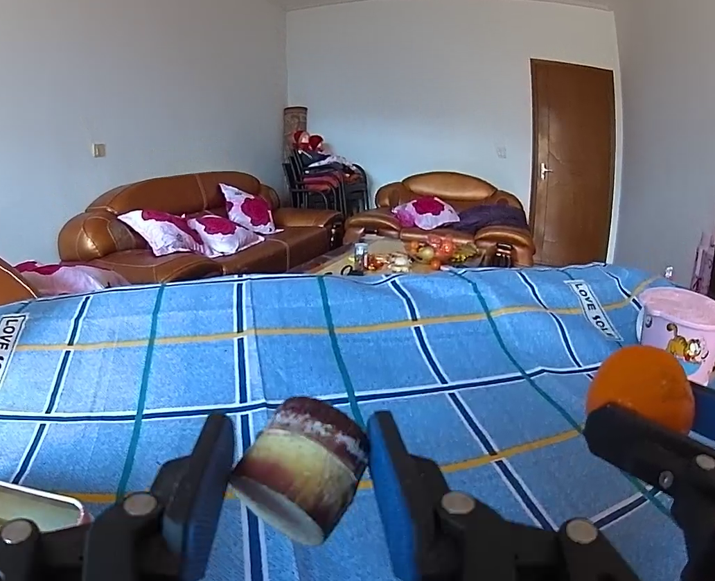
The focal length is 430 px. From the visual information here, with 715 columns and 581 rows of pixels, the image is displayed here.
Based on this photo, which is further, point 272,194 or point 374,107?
point 374,107

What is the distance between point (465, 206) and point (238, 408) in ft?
11.774

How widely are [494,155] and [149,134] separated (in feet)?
10.153

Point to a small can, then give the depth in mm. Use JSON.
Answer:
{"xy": [301, 479], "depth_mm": 96}

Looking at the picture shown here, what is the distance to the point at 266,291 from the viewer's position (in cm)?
38.8

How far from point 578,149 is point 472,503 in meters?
4.459

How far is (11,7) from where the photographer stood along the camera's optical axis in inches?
53.66

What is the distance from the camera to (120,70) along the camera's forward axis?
2263 millimetres

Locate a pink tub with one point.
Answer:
(682, 327)

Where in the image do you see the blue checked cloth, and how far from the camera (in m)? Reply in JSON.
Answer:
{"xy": [187, 368], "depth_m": 0.306}

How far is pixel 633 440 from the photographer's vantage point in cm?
10.6

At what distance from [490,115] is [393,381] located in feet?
13.540

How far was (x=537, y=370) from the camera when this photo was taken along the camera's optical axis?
1.145ft

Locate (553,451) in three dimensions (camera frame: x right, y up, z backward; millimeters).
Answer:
(136, -105, -252)

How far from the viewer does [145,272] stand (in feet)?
5.784

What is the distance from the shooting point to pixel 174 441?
24.6 centimetres

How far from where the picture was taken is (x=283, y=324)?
0.358 meters

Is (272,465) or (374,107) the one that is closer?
(272,465)

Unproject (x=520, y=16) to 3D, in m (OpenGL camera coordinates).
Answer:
(1.739, 2.751, -3.399)

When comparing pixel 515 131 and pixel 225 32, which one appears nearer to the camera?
pixel 225 32
